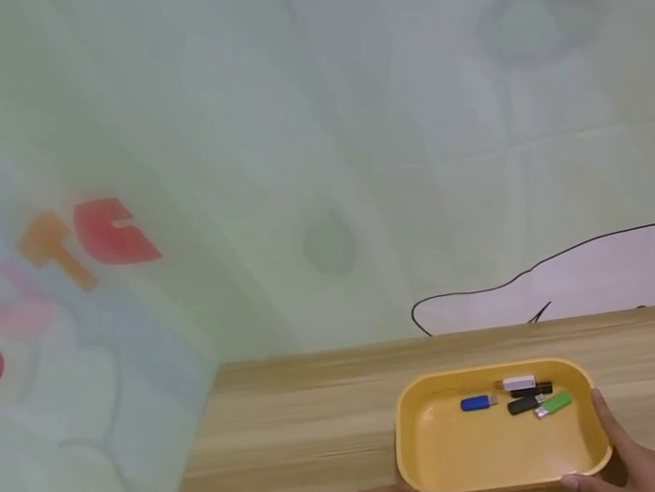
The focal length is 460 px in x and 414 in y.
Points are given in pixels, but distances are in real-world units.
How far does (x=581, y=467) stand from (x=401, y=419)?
0.733 feet

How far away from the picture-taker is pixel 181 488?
2.017 feet

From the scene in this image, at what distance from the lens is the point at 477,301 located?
2.061 ft

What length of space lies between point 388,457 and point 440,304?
0.235m

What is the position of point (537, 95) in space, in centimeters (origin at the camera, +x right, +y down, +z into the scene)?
(19.8, -16.1, 42.3)

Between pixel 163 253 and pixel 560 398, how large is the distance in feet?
1.751

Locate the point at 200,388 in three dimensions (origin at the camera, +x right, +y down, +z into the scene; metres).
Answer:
(-0.177, 0.228, 0.706)

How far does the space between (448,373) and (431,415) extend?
0.065 m

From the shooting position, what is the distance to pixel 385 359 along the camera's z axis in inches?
26.47

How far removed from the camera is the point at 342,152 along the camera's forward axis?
0.497 meters

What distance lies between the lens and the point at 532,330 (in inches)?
25.17

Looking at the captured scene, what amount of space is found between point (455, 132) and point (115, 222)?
38.5cm

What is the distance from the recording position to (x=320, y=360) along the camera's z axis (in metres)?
0.702

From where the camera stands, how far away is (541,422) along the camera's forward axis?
1.735 feet

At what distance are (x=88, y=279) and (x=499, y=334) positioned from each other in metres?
0.521

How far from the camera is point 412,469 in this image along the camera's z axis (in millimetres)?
508

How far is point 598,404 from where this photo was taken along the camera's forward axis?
459mm

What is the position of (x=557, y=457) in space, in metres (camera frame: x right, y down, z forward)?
(0.270, 0.281, 0.489)
